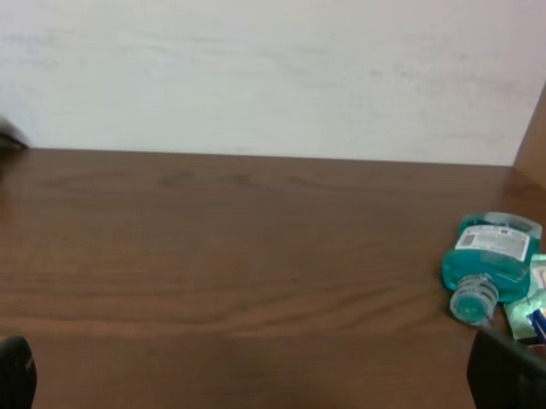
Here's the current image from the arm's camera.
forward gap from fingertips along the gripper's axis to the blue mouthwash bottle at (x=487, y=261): 263 millimetres
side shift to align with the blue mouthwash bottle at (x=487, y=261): 217 millimetres to the right
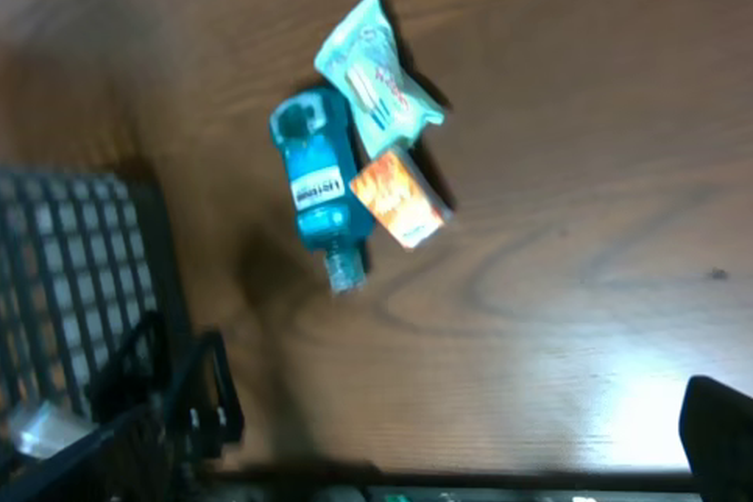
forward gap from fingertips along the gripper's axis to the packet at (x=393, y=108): 329 millimetres
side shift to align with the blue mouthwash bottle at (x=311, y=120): 86 millimetres to the left
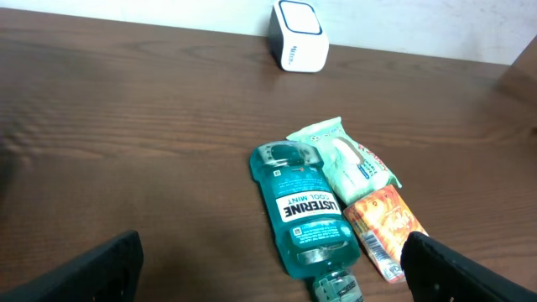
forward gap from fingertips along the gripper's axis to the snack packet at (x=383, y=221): 116 millimetres
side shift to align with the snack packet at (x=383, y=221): 99 millimetres to the right
